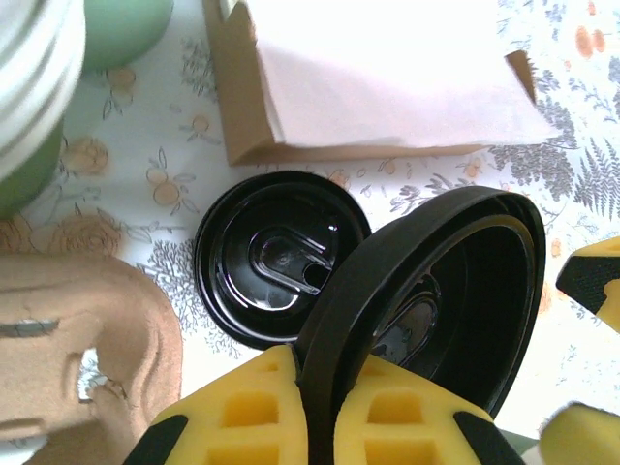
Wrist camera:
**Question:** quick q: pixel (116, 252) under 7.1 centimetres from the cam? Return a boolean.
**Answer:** false

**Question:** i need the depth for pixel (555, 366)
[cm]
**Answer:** Its depth is about 35.5 centimetres.

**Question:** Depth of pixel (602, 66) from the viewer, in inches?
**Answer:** The camera is 17.7 inches from pixel (602, 66).

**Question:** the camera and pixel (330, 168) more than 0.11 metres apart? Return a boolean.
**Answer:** true

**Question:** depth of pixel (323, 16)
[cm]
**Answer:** Around 19.4 centimetres.

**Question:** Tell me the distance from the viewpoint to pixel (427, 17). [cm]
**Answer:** 23.7 centimetres, roughly.

